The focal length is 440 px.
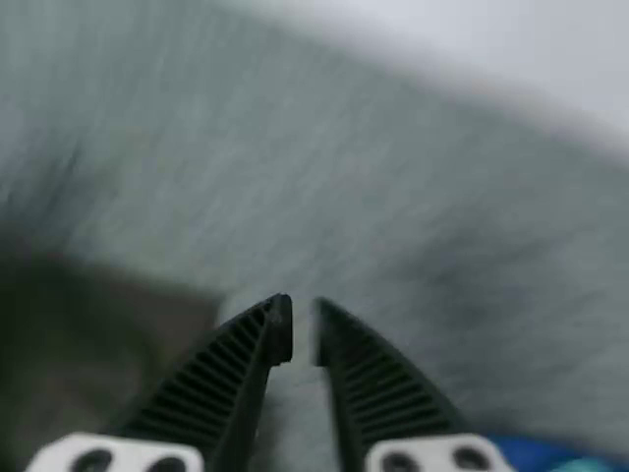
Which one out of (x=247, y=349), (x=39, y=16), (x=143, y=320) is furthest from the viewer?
(x=39, y=16)

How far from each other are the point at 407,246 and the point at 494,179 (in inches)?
3.78

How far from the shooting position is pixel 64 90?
0.314 meters

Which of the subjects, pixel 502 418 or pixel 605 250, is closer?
pixel 502 418

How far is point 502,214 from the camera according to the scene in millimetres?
345

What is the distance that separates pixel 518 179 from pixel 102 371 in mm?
328

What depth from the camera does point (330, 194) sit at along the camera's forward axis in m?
0.325

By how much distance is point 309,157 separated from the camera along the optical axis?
331 mm

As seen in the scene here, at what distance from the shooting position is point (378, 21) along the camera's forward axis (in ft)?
1.230

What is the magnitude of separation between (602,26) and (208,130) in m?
0.292

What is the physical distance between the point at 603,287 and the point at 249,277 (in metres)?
0.270

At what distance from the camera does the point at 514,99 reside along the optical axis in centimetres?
38.1

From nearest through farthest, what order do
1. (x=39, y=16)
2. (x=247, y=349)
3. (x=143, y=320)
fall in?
(x=247, y=349) → (x=143, y=320) → (x=39, y=16)

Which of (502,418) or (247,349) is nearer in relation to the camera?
(247,349)

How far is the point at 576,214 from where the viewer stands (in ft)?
1.170

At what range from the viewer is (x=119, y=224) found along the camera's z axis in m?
0.294

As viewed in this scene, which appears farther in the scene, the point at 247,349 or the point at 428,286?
the point at 428,286

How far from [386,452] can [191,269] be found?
241mm

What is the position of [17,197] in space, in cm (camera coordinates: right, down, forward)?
(-19.9, -2.5, 28.7)

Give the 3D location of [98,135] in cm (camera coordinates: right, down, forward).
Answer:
(-15.6, -7.0, 30.8)

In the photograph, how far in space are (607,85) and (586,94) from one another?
0.018 metres

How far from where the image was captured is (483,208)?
1.127 ft

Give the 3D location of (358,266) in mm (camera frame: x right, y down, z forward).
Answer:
(24, 22, 313)
